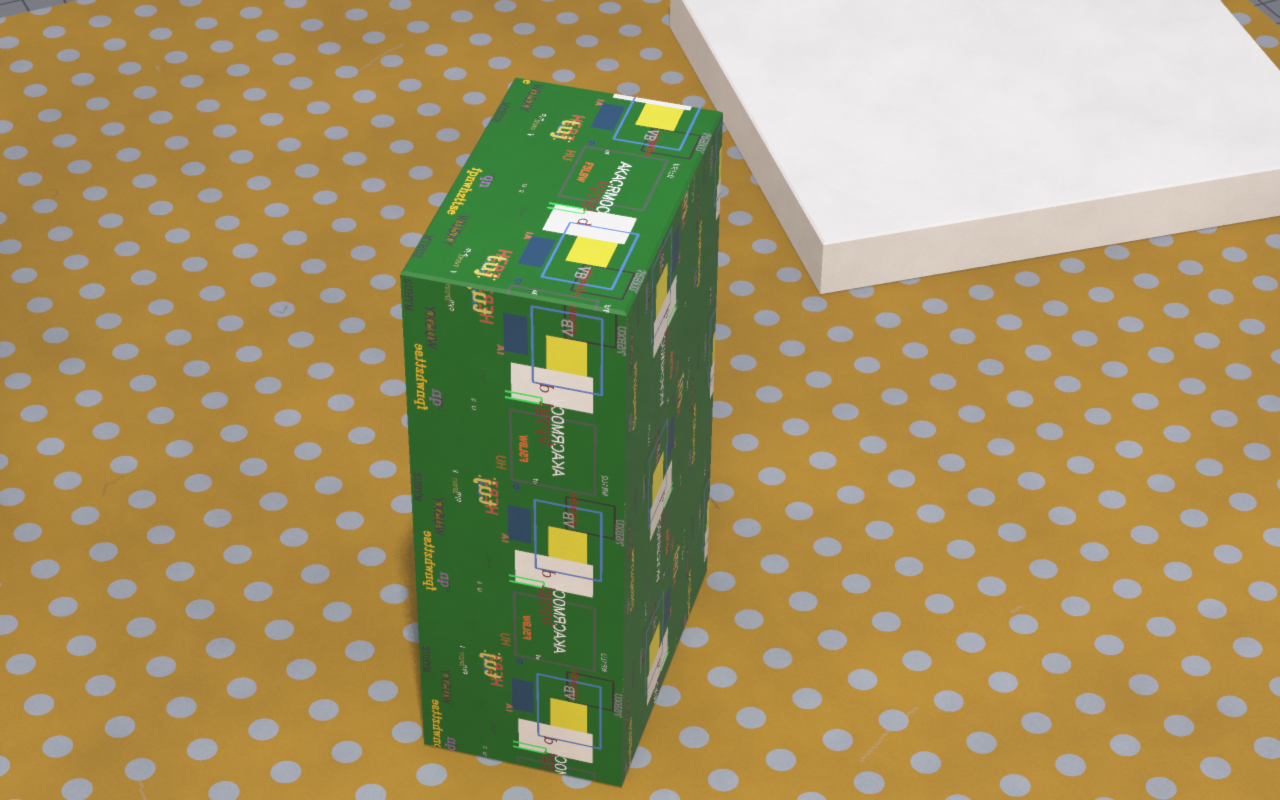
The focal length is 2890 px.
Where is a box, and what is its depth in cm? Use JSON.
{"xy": [562, 423], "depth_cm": 74.3}
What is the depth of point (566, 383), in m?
0.734
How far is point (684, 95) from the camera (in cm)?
110.0
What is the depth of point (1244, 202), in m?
1.033
